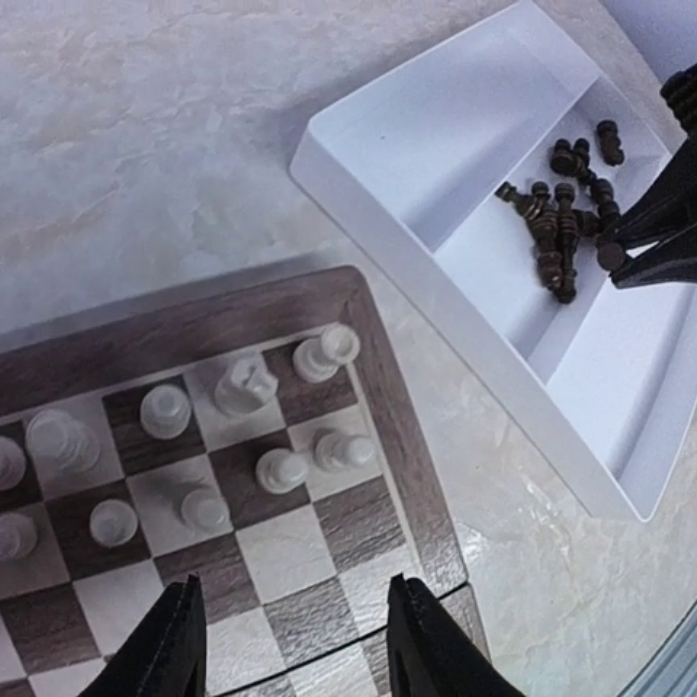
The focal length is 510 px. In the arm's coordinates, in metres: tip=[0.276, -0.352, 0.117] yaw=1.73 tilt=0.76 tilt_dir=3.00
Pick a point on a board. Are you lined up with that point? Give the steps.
Board: pixel (295, 577)
Spot straight below the gripper: (230, 552)
Error right in the image ≈ 0.024 m
Error up in the image ≈ -0.010 m
Image right, in the arm's axes = (cos(yaw), sin(yaw)) = (cos(1.73), sin(1.73)) = (-0.159, 0.987)
Image up, in the arm's axes = (-sin(yaw), cos(yaw)) = (-0.987, -0.159)
Move = error right · image right + error up · image up = 0.024 · (-0.159, 0.987) + (-0.010) · (-0.987, -0.159) = (0.006, 0.025) m
Target = tip + move = (0.276, -0.352) + (0.006, 0.025) = (0.282, -0.327) m
Length of the move = √(0.006² + 0.025²) = 0.026 m
Lined up (within 0.02 m)? 0.026 ≥ 0.02, so no
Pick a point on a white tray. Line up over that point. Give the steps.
White tray: pixel (598, 376)
Spot straight below the gripper: (230, 552)
Error right in the image ≈ 0.220 m
Error up in the image ≈ 0.074 m
Image right, in the arm's axes = (cos(yaw), sin(yaw)) = (cos(1.73), sin(1.73)) = (-0.159, 0.987)
Image up, in the arm's axes = (-sin(yaw), cos(yaw)) = (-0.987, -0.159)
Move = error right · image right + error up · image up = 0.220 · (-0.159, 0.987) + 0.074 · (-0.987, -0.159) = (-0.108, 0.205) m
Target = tip + move = (0.276, -0.352) + (-0.108, 0.205) = (0.168, -0.147) m
Length of the move = √((-0.108)² + 0.205²) = 0.232 m
Lined up before the move (within 0.02 m)? 0.232 ≥ 0.02, so no
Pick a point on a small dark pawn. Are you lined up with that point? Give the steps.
Small dark pawn: pixel (609, 134)
Spot straight below the gripper: (230, 552)
Error right in the image ≈ 0.280 m
Error up in the image ≈ 0.260 m
Image right, in the arm's axes = (cos(yaw), sin(yaw)) = (cos(1.73), sin(1.73)) = (-0.159, 0.987)
Image up, in the arm's axes = (-sin(yaw), cos(yaw)) = (-0.987, -0.159)
Move = error right · image right + error up · image up = 0.280 · (-0.159, 0.987) + 0.260 · (-0.987, -0.159) = (-0.301, 0.235) m
Target = tip + move = (0.276, -0.352) + (-0.301, 0.235) = (-0.025, -0.117) m
Length of the move = √((-0.301)² + 0.235²) = 0.382 m
Lined up (within 0.02 m)? 0.382 ≥ 0.02, so no
